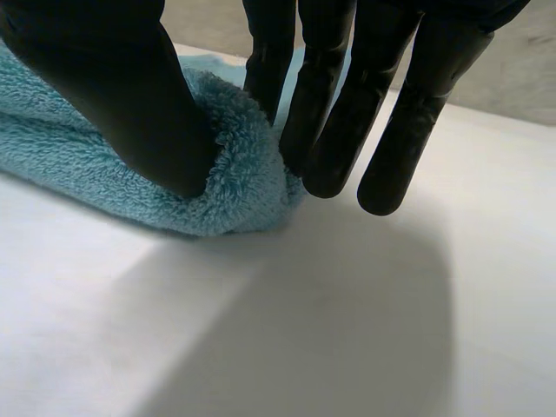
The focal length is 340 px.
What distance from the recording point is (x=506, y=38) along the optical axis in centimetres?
49.2

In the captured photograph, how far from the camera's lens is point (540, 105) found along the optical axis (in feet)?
1.659

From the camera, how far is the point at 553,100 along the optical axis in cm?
49.7

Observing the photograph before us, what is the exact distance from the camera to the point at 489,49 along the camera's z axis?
505mm

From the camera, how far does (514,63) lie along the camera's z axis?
0.499m

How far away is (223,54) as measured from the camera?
2.251ft

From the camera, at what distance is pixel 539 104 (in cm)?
50.6

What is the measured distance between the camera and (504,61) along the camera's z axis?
503 mm

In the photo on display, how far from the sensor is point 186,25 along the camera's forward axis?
70.2 cm
